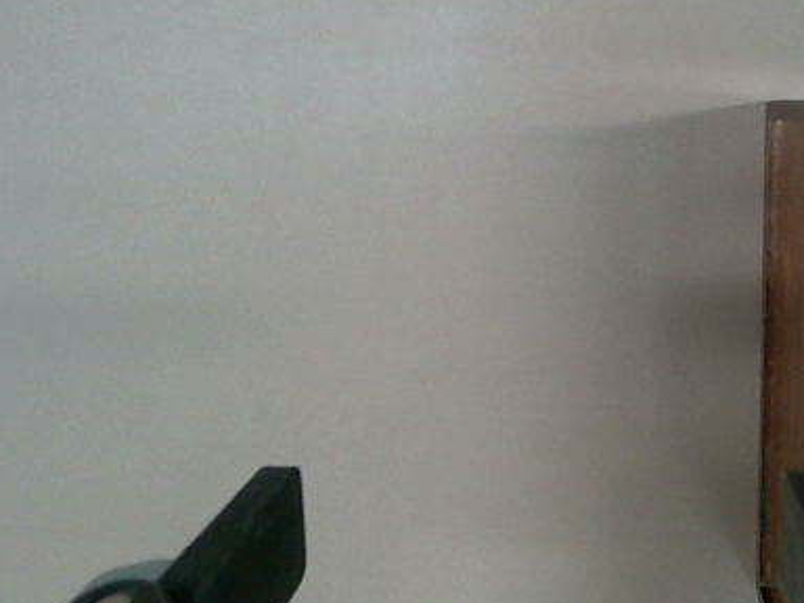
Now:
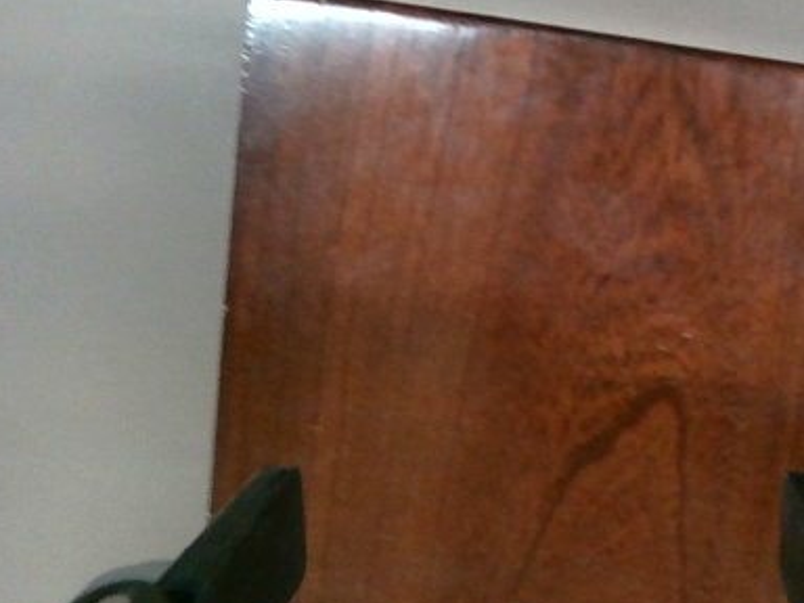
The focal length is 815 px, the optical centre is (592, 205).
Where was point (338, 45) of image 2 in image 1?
out of view
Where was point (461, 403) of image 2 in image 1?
out of view
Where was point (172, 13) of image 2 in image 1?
[538, 127]
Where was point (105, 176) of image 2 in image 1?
[488, 282]
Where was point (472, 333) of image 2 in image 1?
out of view
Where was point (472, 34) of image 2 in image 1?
out of view
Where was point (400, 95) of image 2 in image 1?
out of view
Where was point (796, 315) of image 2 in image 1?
out of view
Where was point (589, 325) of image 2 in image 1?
out of view
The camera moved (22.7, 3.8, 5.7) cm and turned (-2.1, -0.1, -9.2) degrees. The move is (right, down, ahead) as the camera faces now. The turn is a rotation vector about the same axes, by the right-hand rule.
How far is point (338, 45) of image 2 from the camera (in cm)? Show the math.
Match in image 1: out of view, so can't triangulate
Estimated depth ~ 26.9 cm
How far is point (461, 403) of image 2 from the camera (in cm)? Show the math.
Match in image 1: out of view, so can't triangulate
Estimated depth ~ 28.6 cm
